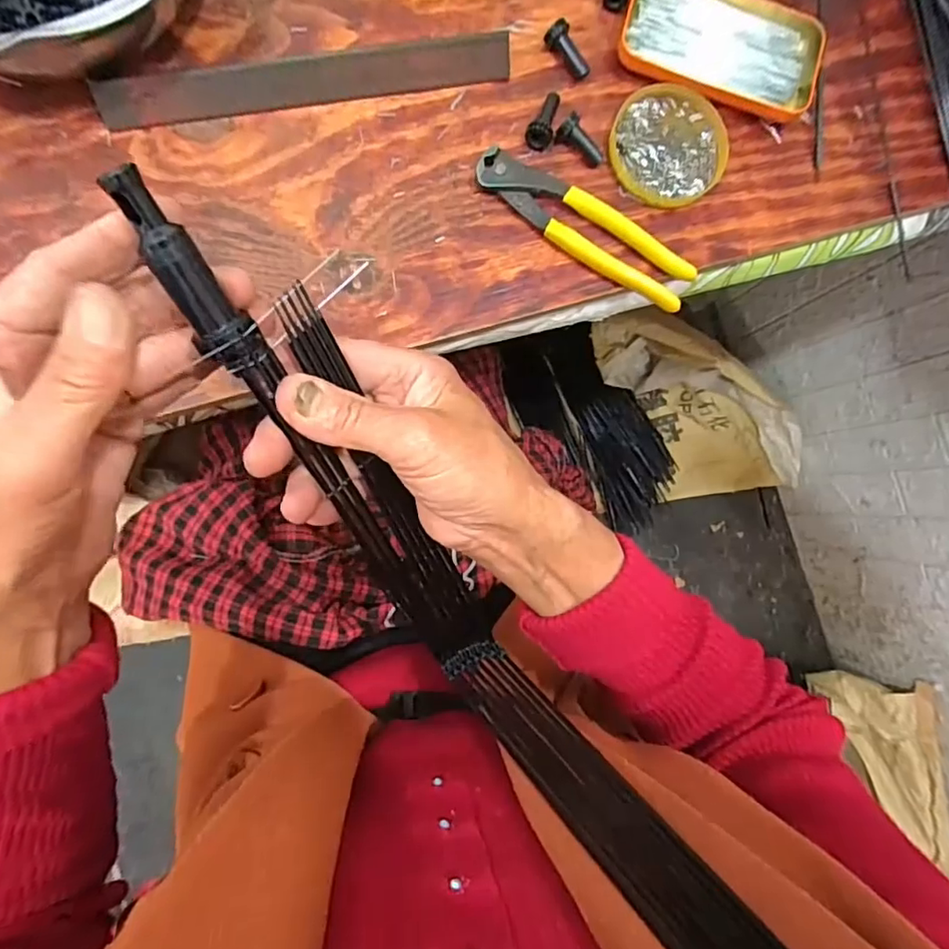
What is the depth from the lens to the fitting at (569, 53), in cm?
39.6
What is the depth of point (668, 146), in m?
0.397
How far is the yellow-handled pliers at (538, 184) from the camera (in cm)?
38.8
